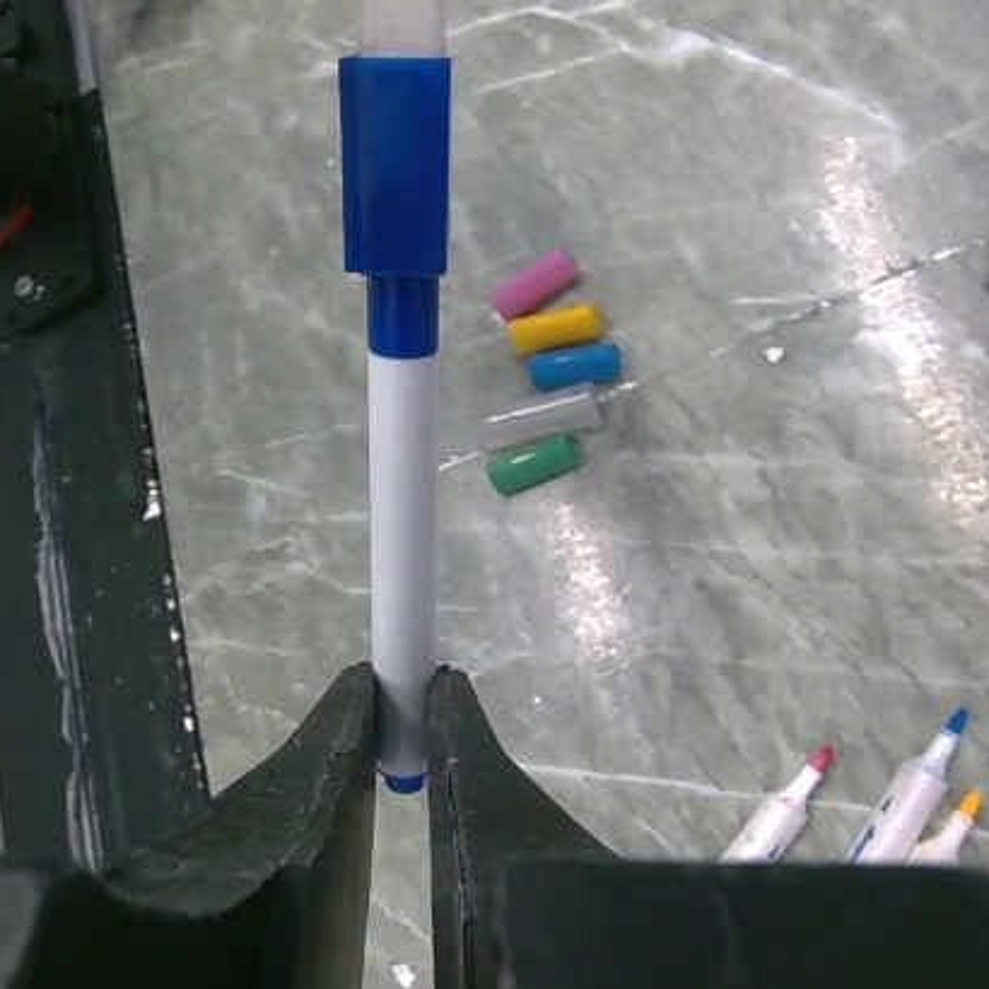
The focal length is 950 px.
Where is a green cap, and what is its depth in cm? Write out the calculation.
Position in the image: (534, 464)
Endpoints: (490, 482), (580, 446)
Span in pixels = sqrt((580 - 490)^2 + (482 - 446)^2) = 97 px
Real span ≈ 3.3 cm
Distance from the camera = focal length * real span / span in pixels = 950 * 3.3 / 97 = 32.3 cm
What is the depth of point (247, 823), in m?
0.087
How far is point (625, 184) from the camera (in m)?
0.335
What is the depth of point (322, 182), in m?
0.401
